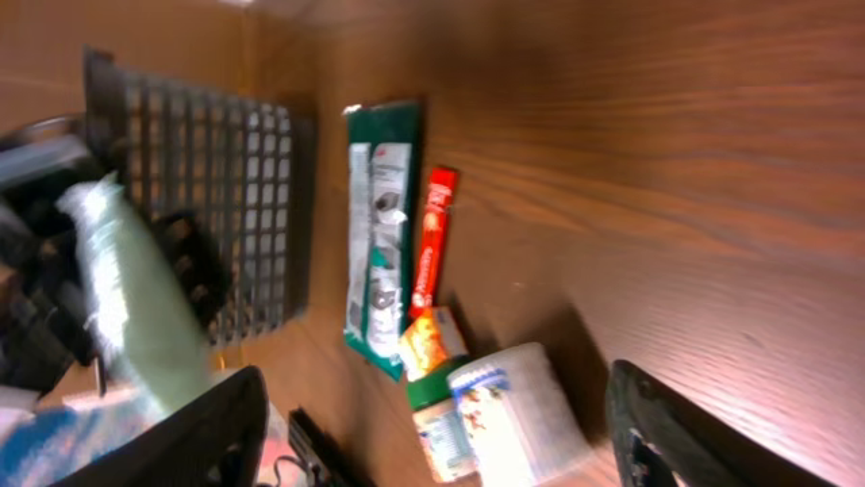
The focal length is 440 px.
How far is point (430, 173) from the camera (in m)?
0.441
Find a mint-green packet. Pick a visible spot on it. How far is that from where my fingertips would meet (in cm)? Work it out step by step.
Where the fingertips would meet: pixel (427, 402), depth ≈ 9.5 cm
Mint-green packet: pixel (385, 123), depth ≈ 47.2 cm
Ahead = object depth - fingertip depth = 47.2 - 9.5 = 37.7 cm
Right of the fingertips ≈ -4.6 cm
Down from the fingertips ≈ -16.1 cm
Straight-line distance = sqrt(ahead^2 + right^2 + down^2) = sqrt(37.7^2 + (-4.6)^2 + (-16.1)^2) = 41.3 cm
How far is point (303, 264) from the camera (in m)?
0.683
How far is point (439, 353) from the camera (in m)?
0.395
